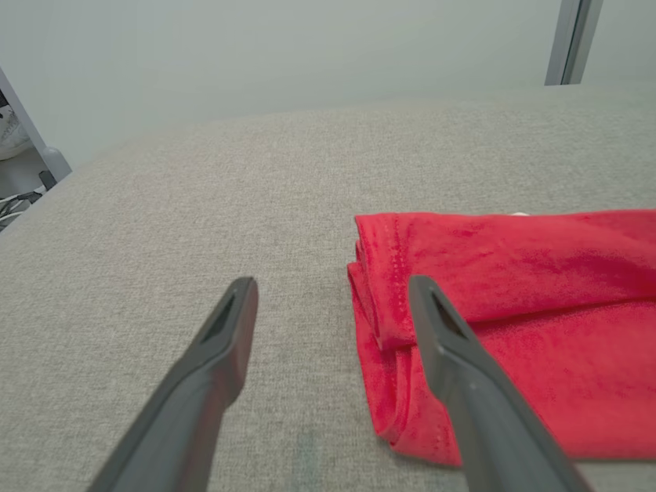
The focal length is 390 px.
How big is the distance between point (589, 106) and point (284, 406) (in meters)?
0.336

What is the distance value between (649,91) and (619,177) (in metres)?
0.182

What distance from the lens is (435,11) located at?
0.557 m

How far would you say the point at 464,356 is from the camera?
0.075 meters

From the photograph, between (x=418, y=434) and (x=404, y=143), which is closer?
(x=418, y=434)

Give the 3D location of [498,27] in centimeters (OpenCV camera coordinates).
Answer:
(26.1, -33.4, 56.6)

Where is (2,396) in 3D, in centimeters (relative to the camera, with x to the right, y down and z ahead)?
(-15.3, 7.1, 18.4)

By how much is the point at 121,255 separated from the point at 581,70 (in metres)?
0.727

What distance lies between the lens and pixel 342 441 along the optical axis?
14.5cm

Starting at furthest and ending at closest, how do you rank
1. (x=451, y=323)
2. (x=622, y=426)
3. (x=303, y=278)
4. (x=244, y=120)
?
(x=244, y=120) → (x=303, y=278) → (x=622, y=426) → (x=451, y=323)

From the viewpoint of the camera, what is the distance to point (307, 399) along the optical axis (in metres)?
0.157

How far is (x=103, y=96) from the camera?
2.251 ft

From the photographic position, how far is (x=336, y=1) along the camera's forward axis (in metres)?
0.557

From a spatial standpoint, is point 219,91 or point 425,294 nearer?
point 425,294

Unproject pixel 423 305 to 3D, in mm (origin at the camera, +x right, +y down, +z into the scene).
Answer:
(22, 14, 90)

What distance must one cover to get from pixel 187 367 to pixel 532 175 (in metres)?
0.238

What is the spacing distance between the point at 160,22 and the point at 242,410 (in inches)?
25.27

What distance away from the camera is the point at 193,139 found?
39.4 centimetres

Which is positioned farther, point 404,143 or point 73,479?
point 404,143

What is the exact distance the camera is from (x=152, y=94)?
0.676 metres

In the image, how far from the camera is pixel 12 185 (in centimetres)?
122.4

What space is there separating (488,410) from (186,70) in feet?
2.327

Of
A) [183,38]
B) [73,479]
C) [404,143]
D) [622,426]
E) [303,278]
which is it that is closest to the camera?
[622,426]
